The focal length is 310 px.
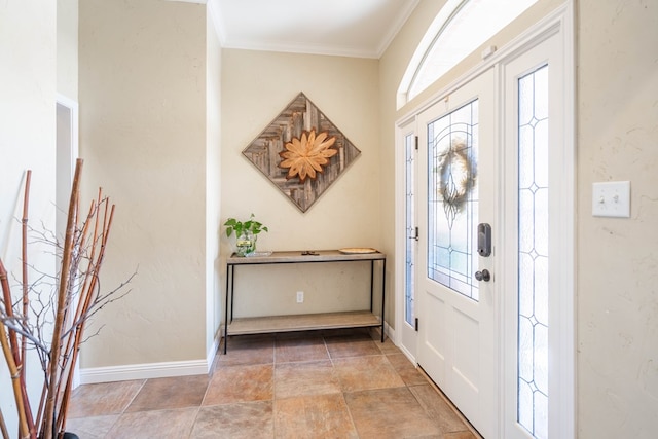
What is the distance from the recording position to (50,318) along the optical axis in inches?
53.1

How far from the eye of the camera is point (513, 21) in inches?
56.2

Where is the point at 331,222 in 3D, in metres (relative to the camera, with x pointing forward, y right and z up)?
(3.22, 0.03, -0.03)

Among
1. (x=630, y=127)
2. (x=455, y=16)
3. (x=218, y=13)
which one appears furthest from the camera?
(x=218, y=13)

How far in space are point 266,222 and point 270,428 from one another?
1.80 metres

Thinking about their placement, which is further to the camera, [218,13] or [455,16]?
[218,13]

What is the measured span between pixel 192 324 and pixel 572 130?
261 cm

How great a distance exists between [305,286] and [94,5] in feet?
9.36

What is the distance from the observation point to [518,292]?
4.76ft

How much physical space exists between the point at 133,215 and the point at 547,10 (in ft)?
8.90

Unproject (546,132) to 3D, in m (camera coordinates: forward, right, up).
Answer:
(1.29, 0.92, 0.37)

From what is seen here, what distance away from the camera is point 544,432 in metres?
1.34

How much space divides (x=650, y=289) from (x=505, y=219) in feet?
2.12

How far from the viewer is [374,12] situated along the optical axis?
2.58m

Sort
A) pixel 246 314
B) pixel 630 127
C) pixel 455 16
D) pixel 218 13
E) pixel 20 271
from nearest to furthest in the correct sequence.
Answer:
pixel 630 127 < pixel 20 271 < pixel 455 16 < pixel 218 13 < pixel 246 314

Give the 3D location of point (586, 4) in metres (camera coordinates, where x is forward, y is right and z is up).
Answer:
(1.08, 0.91, 0.76)

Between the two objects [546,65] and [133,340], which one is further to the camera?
[133,340]

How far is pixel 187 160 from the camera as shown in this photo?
93.1 inches

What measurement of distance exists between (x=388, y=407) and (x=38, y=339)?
1.84 m

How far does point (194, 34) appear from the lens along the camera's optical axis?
91.7 inches

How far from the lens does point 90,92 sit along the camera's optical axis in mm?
2236

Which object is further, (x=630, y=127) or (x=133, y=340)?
(x=133, y=340)

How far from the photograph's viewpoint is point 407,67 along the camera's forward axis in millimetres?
2553
